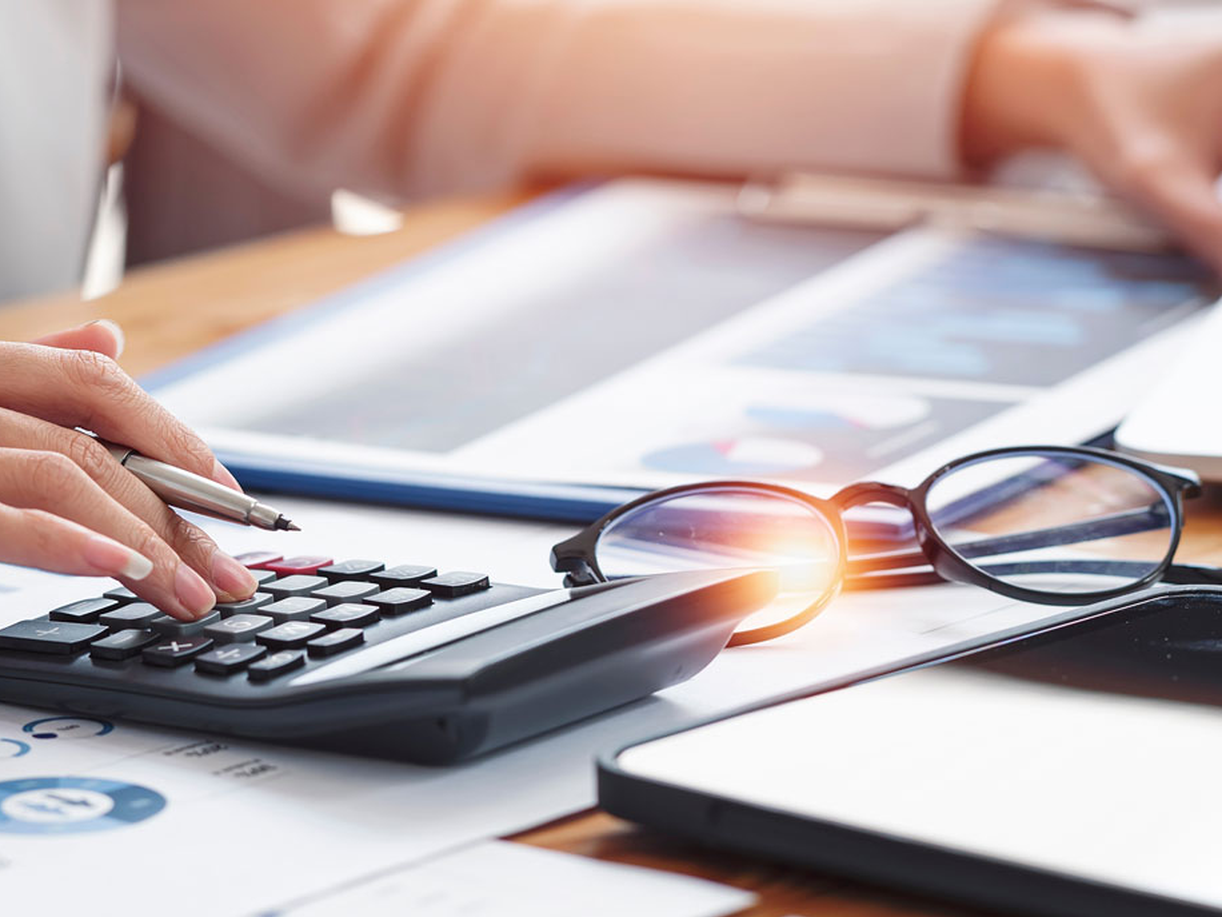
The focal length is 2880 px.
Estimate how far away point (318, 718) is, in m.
0.503
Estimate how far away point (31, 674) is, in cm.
53.5
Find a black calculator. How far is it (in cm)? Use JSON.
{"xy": [367, 654], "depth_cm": 51.4}
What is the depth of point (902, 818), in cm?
45.8
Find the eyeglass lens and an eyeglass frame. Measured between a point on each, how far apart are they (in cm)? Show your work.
Eyeglass lens: pixel (1054, 522), depth ≈ 63.3 cm
Eyeglass frame: pixel (925, 531), depth ≈ 60.4 cm
Offset in the image plane ≈ 3.1 cm
Depth offset = 63.3 − 60.4 = 2.9 cm
Distance = √(offset in the image plane² + depth offset²) = √(3.1² + 2.9²) = 4.2 cm
